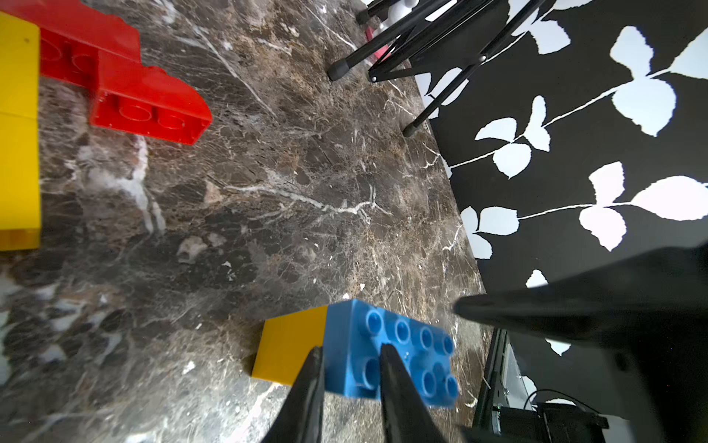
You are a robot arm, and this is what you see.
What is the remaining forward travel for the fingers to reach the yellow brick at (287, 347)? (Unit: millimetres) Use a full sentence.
The approach-axis offset between the TCP and the yellow brick at (287, 347) is 24mm.

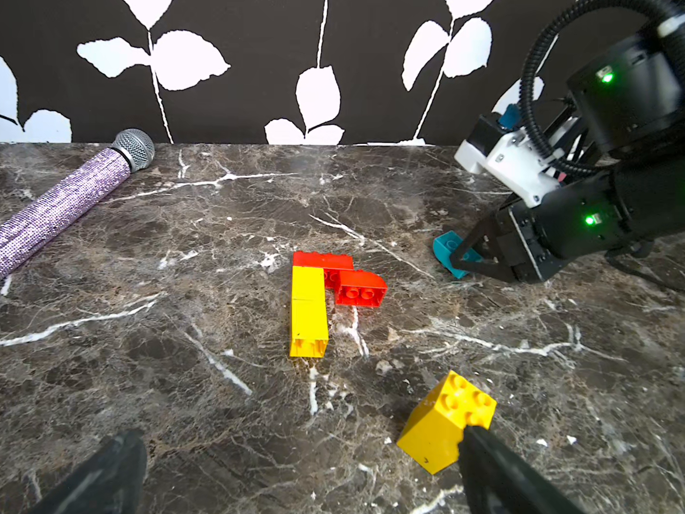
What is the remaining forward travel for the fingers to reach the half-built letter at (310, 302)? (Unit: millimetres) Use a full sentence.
The approach-axis offset between the TCP and the half-built letter at (310, 302) is 189mm.

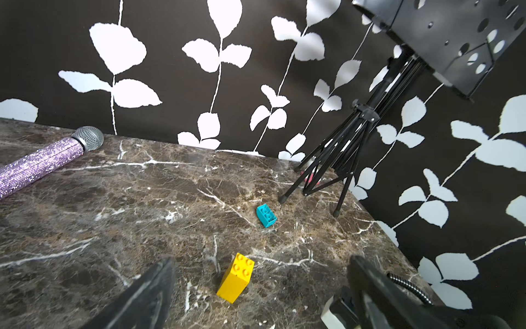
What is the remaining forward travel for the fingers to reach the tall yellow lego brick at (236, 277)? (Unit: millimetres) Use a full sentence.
The approach-axis offset between the TCP and the tall yellow lego brick at (236, 277) is 107mm.

